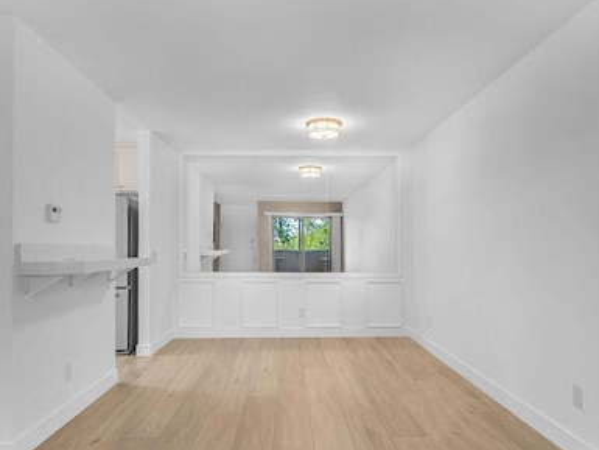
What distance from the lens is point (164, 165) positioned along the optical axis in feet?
16.9

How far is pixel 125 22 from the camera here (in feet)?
8.31

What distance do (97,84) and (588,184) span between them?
3.40 metres

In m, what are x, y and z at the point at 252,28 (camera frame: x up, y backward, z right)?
(1.13, -2.58, -0.27)

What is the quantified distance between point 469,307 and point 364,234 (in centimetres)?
218

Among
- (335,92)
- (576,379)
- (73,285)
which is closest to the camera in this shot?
(576,379)

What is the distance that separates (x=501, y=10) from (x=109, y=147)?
3014 mm

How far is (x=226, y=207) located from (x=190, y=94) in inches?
96.6

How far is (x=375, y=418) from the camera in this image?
286 cm

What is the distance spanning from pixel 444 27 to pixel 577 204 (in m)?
1.25

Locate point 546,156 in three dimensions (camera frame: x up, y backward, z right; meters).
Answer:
(0.41, -2.68, 1.51)

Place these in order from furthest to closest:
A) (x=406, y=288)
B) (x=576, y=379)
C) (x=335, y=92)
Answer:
(x=406, y=288), (x=335, y=92), (x=576, y=379)

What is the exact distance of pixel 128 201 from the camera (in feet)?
15.7

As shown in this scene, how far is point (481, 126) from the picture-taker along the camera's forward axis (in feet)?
11.7

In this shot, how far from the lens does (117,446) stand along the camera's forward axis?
2460 millimetres

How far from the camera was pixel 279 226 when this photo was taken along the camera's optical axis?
5.84 m

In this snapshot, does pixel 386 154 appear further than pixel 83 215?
Yes

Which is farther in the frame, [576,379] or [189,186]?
[189,186]

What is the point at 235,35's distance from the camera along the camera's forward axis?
8.71ft

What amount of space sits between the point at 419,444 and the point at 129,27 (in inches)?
116

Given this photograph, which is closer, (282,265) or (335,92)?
(335,92)

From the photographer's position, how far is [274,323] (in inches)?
220

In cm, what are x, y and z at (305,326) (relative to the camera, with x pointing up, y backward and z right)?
(-133, -559, 8)
